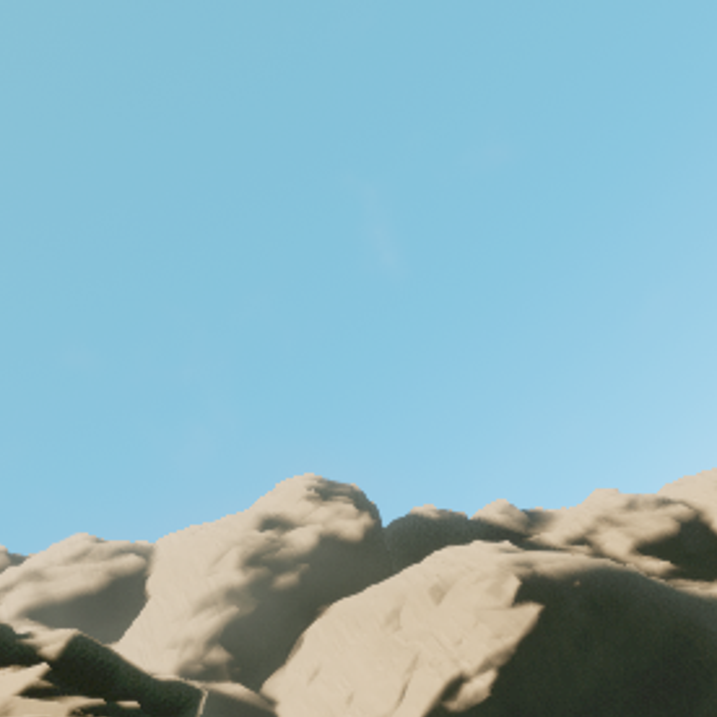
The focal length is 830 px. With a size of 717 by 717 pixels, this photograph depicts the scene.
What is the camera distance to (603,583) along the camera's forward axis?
65.8 metres

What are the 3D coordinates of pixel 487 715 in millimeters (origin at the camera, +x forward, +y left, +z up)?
(53944, -8894, -24723)

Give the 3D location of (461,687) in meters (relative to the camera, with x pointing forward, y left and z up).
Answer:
(54.53, -7.15, -22.88)

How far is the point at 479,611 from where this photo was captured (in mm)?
60085

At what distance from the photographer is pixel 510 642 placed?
5647 cm

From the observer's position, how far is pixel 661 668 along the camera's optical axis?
201ft

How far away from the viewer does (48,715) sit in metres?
11.1

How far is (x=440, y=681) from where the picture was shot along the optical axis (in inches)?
2160

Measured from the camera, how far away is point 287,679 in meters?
65.2

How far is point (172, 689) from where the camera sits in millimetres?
16722

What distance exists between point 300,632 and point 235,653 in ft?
19.8

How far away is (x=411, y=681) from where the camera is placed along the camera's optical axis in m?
56.5

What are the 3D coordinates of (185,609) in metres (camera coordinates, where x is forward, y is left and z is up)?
(73.99, 15.62, -23.23)
